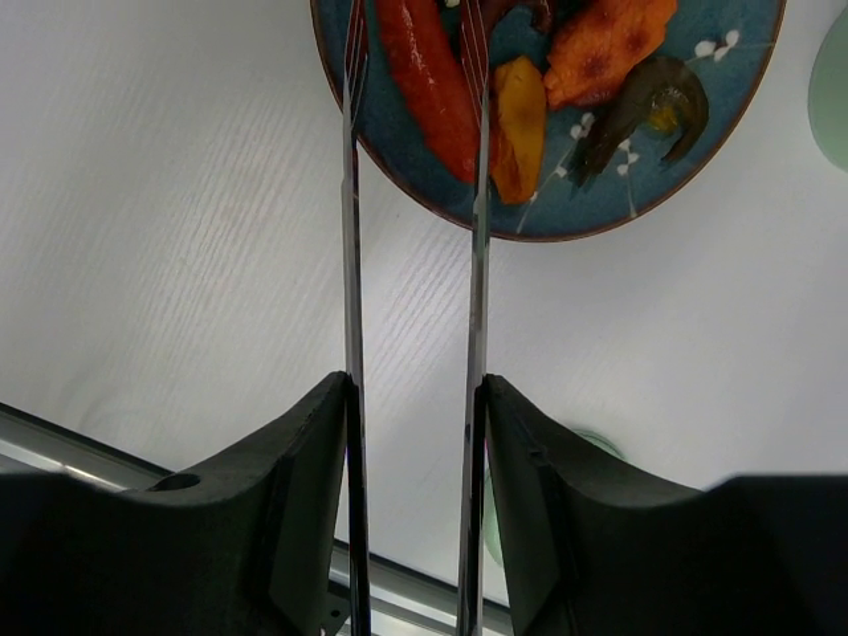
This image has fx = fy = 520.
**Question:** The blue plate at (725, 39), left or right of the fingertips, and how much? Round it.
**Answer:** right by 14 centimeters

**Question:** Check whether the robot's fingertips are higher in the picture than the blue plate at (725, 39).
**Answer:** no

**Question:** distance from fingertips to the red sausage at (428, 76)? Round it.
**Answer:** roughly 14 centimeters

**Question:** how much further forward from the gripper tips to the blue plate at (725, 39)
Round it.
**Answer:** roughly 18 centimeters

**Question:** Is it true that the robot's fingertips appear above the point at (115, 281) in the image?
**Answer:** no

